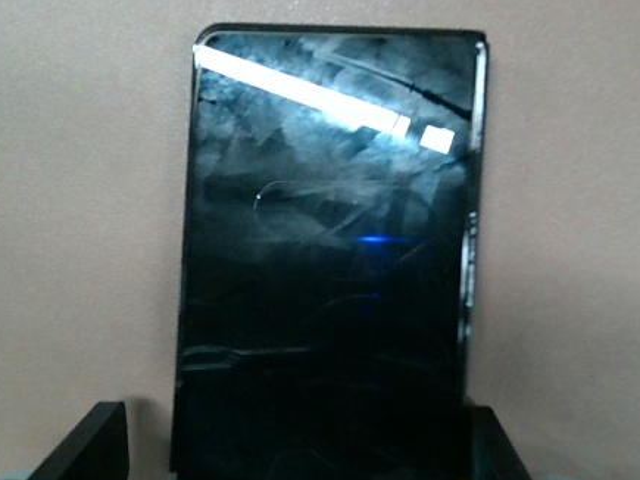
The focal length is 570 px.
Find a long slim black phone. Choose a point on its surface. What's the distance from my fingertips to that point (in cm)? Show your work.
Where the fingertips would meet: at (300, 420), depth ≈ 16.4 cm
Long slim black phone: at (331, 214), depth ≈ 13.9 cm
Forward = object depth - fingertip depth = 13.9 - 16.4 = -2.5 cm
Right of the fingertips ≈ 0.9 cm
Down from the fingertips ≈ -5.9 cm
Total distance = √(forward² + right² + down²) = √((-2.5)² + 0.9² + (-5.9)²) = 6.5 cm
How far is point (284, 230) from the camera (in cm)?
13.9
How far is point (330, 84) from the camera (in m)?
0.138
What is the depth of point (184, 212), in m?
0.143
